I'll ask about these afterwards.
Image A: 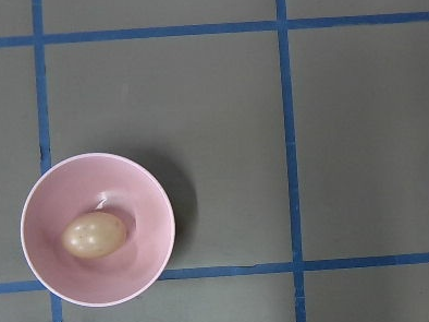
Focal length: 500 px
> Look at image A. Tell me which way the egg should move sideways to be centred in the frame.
right
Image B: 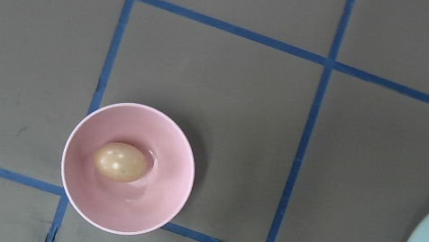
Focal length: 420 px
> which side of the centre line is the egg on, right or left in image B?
left
